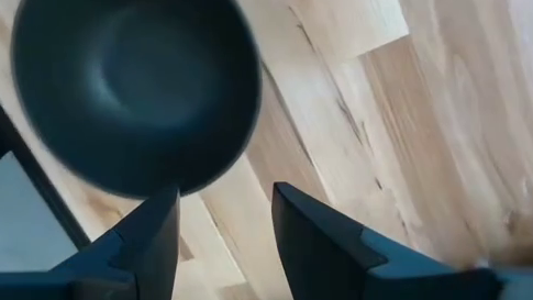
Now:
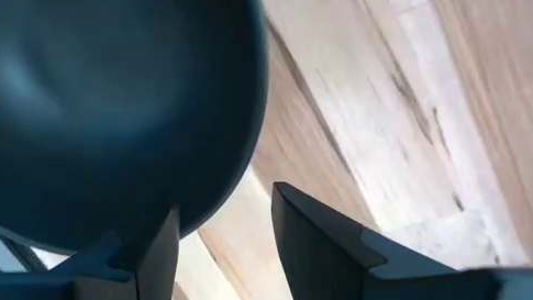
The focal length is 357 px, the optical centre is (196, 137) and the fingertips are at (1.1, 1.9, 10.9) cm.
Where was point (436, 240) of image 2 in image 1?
[367, 210]
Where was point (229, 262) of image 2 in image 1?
[224, 224]
